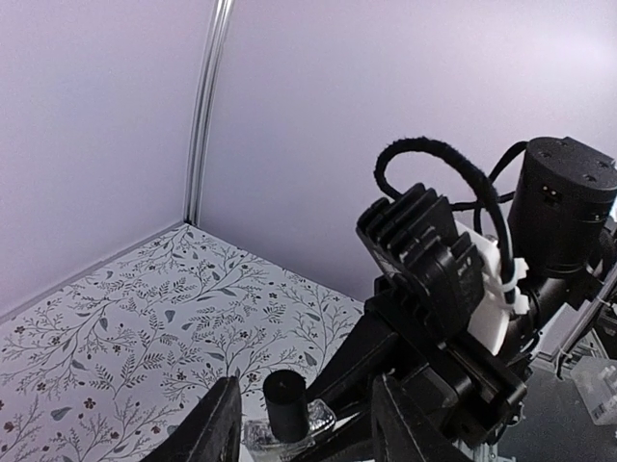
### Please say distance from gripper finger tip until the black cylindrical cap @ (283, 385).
That's about 1.3 cm.

